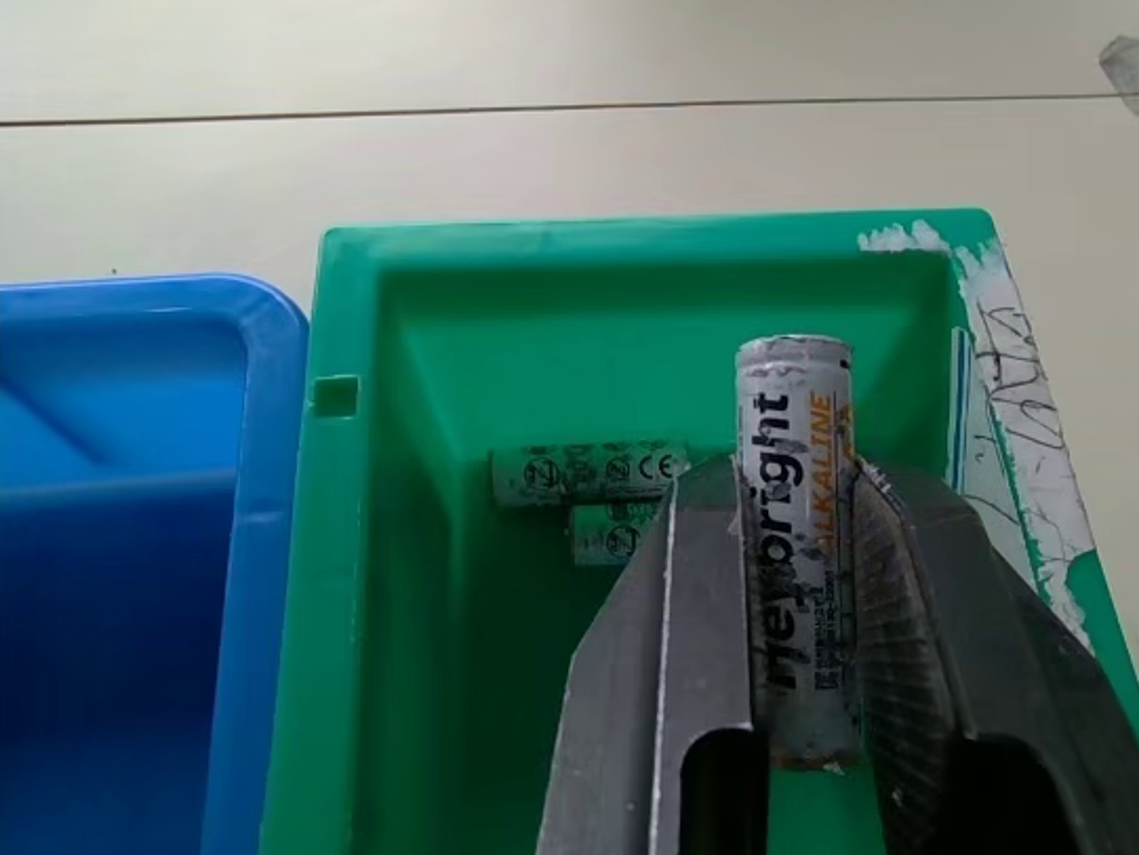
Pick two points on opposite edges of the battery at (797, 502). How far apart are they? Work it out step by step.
Real size ≈ 4.5 cm
Edges: (795, 335), (801, 765)
Apparent size = √((801 − 795)² + (765 − 335)²) = 430 px
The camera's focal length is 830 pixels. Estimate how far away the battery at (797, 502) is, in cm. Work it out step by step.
Distance from the camera = focal length × real size / apparent size = 830 × 4.5 / 430 = 8.7 cm
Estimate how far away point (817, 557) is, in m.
0.086
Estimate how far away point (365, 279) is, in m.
0.135
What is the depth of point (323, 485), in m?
0.122
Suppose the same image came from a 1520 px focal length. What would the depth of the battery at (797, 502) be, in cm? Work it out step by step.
Distance from the camera = focal length × real size / apparent size = 1520 × 4.5 / 430 = 15.9 cm
